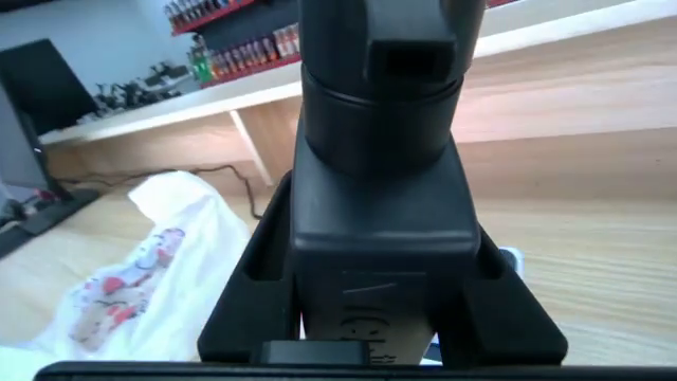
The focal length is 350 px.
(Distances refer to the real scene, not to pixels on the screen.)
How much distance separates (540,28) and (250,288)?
0.341 m

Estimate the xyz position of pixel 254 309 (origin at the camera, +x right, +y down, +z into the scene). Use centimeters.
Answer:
(-1.7, 2.5, 7.2)

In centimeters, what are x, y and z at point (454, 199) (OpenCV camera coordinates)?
(2.4, 0.2, 7.2)

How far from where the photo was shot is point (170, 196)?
44.2cm

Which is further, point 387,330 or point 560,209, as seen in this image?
point 560,209

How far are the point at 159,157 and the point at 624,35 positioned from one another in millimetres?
1027

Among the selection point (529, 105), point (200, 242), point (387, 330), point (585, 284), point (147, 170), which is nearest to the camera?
point (387, 330)

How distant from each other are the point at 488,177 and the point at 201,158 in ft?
2.285

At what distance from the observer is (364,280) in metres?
0.072

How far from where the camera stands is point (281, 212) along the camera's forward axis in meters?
0.101

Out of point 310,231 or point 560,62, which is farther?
point 560,62

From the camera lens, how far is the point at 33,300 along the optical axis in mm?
602

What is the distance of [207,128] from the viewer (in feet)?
2.638

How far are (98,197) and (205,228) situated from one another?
0.922m

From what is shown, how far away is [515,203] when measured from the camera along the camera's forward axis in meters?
0.397

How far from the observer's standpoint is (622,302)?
265mm

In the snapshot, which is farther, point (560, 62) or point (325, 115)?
point (560, 62)

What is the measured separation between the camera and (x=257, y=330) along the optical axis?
0.067m

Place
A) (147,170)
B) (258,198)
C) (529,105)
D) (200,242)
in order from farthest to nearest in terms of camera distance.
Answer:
(147,170), (258,198), (529,105), (200,242)

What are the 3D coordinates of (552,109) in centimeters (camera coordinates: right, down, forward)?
(27.8, -10.6, 44.3)

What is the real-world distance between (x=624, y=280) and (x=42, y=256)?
1.039 meters

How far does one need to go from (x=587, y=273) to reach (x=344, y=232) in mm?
317

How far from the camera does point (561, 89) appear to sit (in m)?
0.428
